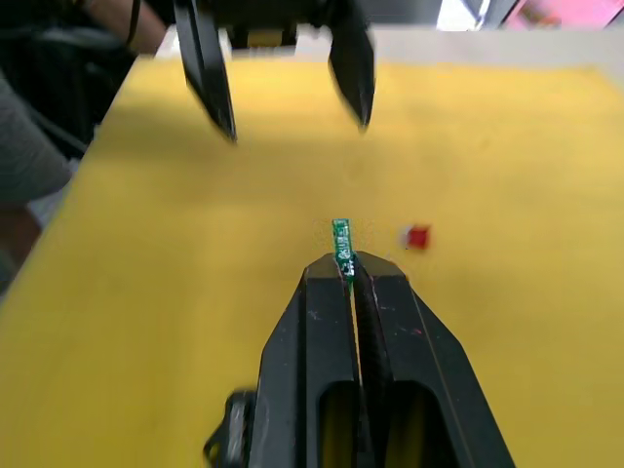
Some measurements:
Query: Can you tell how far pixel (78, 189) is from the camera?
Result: About 11 in.
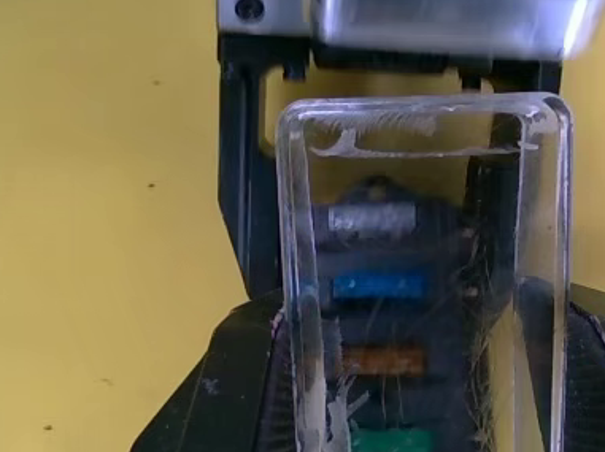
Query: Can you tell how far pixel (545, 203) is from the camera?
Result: About 3 in.
